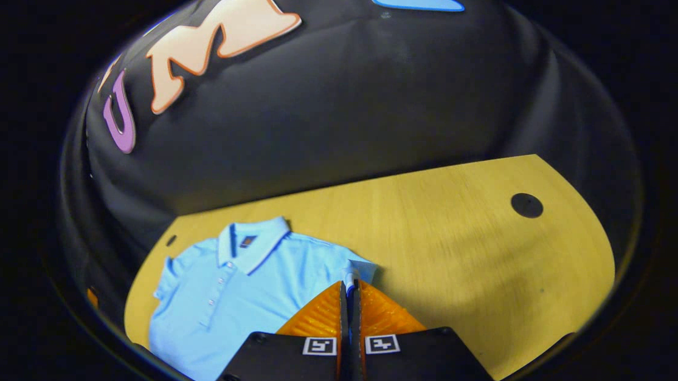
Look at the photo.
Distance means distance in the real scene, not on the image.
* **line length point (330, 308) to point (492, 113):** 42cm
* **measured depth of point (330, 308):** 9cm
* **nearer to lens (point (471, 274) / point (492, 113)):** point (471, 274)
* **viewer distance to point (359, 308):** 9cm
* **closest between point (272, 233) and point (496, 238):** point (496, 238)
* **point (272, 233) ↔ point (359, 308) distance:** 25cm
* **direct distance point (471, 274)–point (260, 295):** 26cm
